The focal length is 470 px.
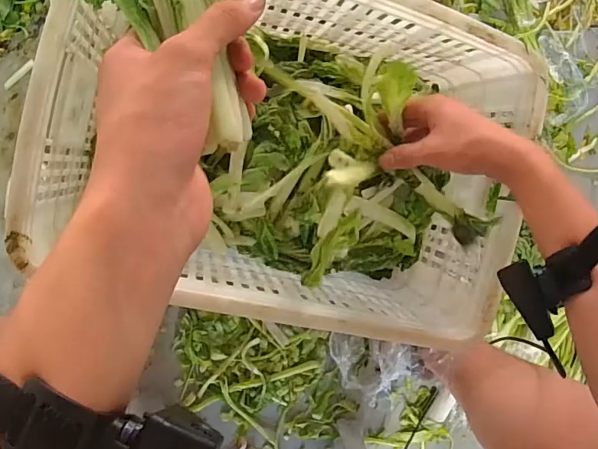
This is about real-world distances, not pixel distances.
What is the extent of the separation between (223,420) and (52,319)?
683 millimetres

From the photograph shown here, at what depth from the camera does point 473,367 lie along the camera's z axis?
1.802 ft

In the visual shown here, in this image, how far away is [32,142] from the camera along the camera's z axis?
38.5 centimetres

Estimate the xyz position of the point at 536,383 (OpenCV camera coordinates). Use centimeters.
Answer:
(27.4, 17.4, 46.9)

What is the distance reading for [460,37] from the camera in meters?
0.47

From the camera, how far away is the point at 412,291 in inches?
26.26

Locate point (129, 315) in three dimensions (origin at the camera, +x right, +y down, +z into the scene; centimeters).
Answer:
(-6.8, 3.4, 17.7)

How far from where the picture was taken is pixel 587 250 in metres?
0.30

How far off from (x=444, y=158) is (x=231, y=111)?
23.4 centimetres

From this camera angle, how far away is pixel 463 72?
1.966ft

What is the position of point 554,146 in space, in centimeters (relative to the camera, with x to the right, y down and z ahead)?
(50.6, -17.5, 84.1)

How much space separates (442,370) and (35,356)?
1.947 ft

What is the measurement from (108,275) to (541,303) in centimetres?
32.4

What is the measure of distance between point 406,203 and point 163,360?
1.480ft

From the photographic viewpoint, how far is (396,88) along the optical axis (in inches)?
16.67

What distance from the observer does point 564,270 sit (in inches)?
12.50

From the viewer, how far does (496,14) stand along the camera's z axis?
810 millimetres
